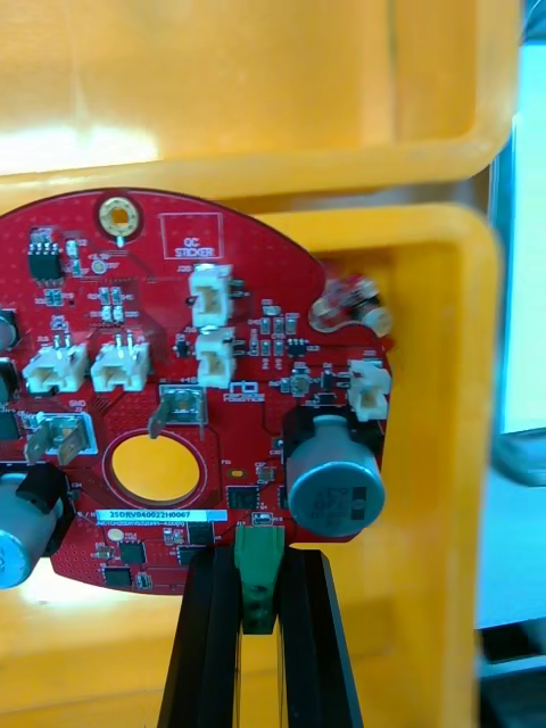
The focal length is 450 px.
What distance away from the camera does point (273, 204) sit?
0.568ft

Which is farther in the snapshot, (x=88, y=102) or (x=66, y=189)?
(x=88, y=102)

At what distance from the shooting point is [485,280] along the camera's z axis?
181 millimetres

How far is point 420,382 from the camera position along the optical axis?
0.749 ft

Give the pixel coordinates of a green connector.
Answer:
(256, 540)

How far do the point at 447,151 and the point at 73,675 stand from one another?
0.354m

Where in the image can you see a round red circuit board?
(171, 374)

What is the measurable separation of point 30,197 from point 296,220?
0.312 feet

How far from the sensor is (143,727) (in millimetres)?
273

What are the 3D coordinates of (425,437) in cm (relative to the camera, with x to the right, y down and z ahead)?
(8.3, 4.3, 22.6)

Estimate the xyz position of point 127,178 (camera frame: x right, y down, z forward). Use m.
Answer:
(-0.048, -0.062, 0.158)

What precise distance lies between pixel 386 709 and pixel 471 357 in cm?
23.4

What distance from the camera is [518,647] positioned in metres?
0.549

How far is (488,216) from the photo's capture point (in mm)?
240

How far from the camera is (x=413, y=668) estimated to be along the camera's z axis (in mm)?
268

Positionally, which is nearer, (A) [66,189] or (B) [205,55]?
(A) [66,189]

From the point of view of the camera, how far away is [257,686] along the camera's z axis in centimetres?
28.4

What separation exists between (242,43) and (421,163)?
11.0 centimetres

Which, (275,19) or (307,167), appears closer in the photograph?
(307,167)
